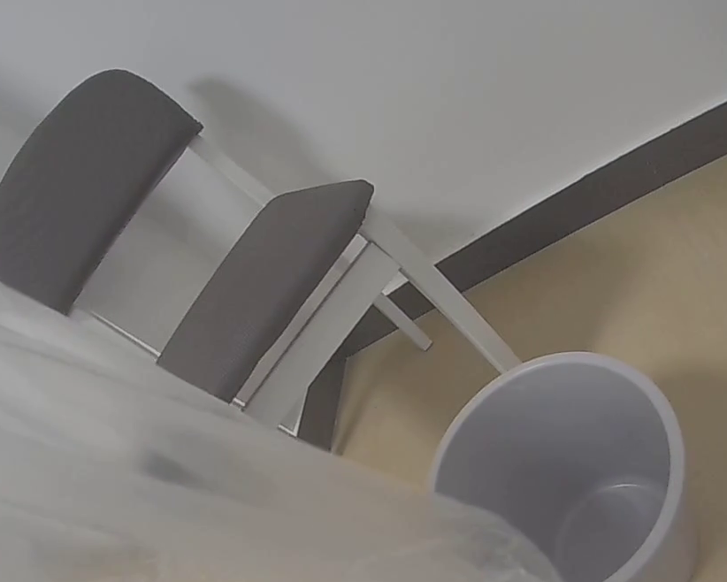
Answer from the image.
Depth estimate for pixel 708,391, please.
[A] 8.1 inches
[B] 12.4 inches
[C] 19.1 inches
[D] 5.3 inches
C

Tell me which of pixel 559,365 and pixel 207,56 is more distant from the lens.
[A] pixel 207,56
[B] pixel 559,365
A

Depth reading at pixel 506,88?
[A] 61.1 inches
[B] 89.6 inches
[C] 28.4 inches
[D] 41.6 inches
C

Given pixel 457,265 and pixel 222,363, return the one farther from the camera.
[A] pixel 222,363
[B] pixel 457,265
B

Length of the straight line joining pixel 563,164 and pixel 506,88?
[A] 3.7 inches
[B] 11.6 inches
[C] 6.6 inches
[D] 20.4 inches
C

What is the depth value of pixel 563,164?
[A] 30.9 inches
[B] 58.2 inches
A

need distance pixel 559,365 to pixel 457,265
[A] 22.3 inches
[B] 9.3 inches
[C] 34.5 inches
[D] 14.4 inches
A

